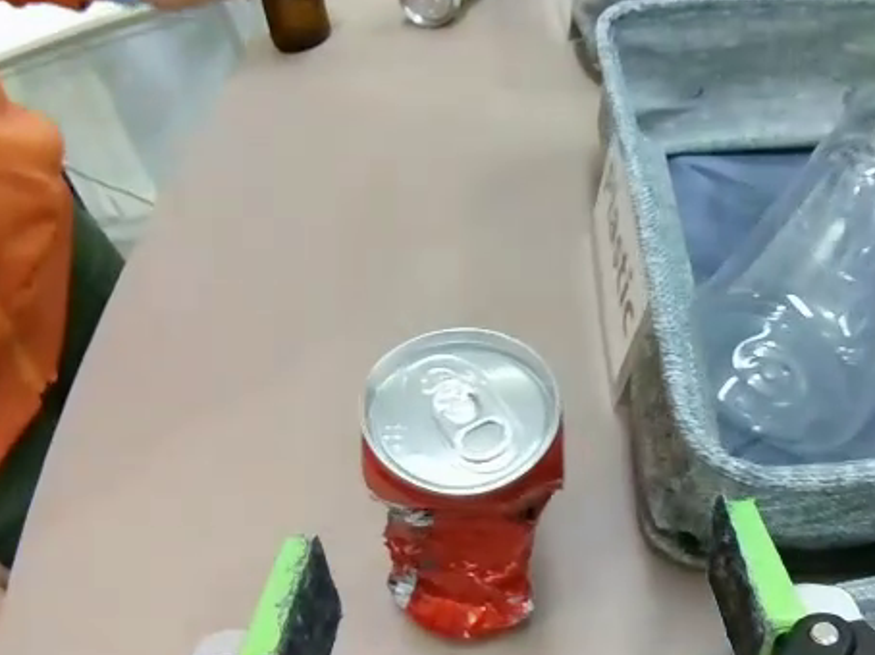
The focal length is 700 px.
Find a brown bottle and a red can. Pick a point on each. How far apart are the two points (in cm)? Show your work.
Brown bottle: at (293, 4), depth ≈ 51.8 cm
Red can: at (461, 409), depth ≈ 17.5 cm
Offset in the image plane ≈ 34.1 cm
Depth offset = 51.8 − 17.5 = 34.3 cm
Straight-line distance = √(offset in the image plane² + depth offset²) = √(34.1² + 34.3²) = 48.4 cm
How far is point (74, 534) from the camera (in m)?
0.296
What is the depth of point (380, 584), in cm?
27.0
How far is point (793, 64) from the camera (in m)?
0.368
